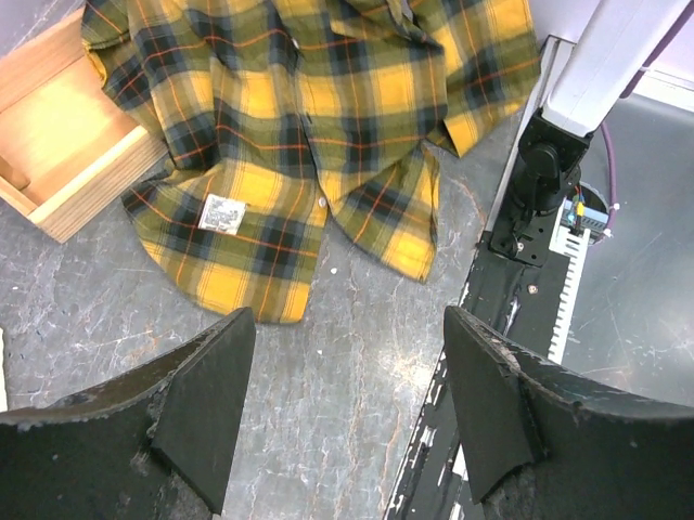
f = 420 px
Could you tell me the width of the small white label at 222,213?
Answer:
45 mm
Measure the straight-line distance from the small white label at 222,213 to the shirt at 295,108.
Answer:
152 mm
